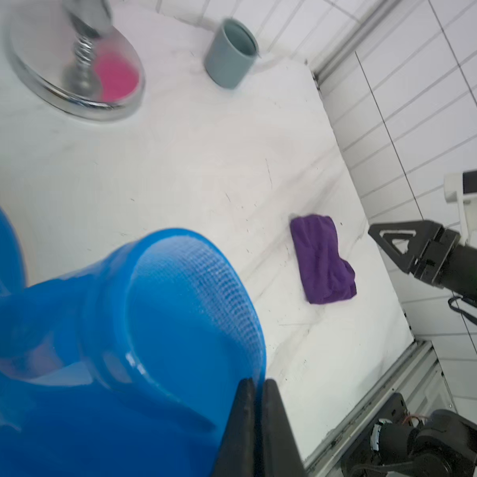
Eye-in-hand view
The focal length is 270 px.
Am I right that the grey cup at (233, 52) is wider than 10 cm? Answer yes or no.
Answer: no
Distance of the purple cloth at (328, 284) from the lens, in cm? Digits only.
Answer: 48.0
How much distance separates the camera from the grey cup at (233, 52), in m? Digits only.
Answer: 0.441
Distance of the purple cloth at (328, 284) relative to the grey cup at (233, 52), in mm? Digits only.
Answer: 404
